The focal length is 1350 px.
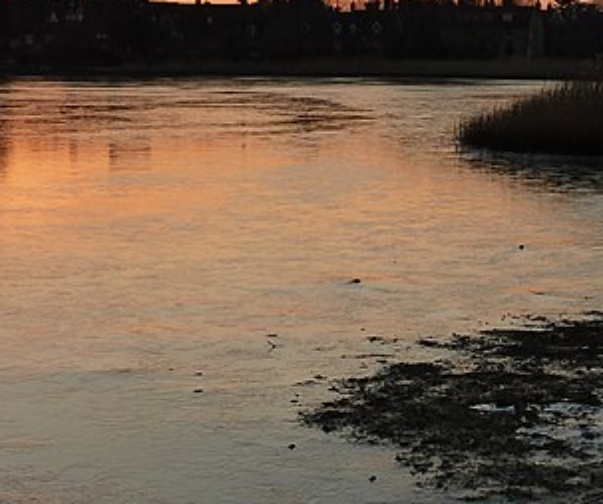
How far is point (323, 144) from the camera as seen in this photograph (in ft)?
91.4

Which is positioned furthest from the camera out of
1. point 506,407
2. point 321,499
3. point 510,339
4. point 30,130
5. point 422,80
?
point 422,80

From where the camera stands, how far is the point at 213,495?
6.24 m

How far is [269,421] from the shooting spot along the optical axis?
7411 millimetres

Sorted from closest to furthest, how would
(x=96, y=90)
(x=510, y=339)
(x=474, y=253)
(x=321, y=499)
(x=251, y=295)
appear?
1. (x=321, y=499)
2. (x=510, y=339)
3. (x=251, y=295)
4. (x=474, y=253)
5. (x=96, y=90)

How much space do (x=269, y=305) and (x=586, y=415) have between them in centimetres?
387

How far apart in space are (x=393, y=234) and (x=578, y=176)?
26.9 feet

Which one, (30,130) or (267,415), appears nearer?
(267,415)

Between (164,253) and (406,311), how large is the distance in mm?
3786

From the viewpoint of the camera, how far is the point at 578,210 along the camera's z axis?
17.4m

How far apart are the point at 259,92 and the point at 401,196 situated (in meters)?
38.8

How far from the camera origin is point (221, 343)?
9359 millimetres

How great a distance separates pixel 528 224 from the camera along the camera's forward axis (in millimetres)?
15934

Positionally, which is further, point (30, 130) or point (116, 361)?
point (30, 130)

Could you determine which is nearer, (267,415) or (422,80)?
(267,415)

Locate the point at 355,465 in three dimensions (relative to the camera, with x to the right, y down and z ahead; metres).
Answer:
(0.26, 1.05, 6.61)

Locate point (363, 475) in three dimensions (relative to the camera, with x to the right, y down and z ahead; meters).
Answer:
(0.30, 1.07, 6.46)

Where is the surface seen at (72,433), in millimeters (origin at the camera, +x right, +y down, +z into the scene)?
(-1222, 967, 7212)

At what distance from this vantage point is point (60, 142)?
28.6 meters

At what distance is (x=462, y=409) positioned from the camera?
24.6ft

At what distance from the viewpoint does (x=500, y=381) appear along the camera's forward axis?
317 inches

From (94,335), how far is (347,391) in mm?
2372

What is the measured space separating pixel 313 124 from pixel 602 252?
21.2 meters
